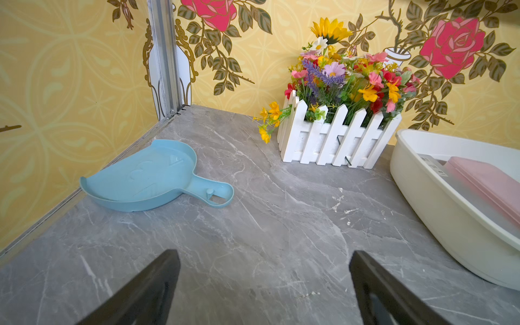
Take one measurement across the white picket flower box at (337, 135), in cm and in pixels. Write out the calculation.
Actual size ≈ 11.9 cm
Opposite edges: (331, 163), (344, 104)
Apparent size = sqrt((344 - 331)^2 + (163 - 104)^2) = 60 px
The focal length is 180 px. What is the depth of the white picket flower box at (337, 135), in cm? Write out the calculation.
Depth = focal length * actual size / apparent size = 180 * 11.9 / 60 = 35.7 cm
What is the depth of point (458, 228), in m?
0.23
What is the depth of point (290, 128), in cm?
32.7
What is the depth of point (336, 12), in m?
0.40
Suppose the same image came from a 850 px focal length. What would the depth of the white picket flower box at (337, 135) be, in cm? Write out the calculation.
Depth = focal length * actual size / apparent size = 850 * 11.9 / 60 = 168.6 cm
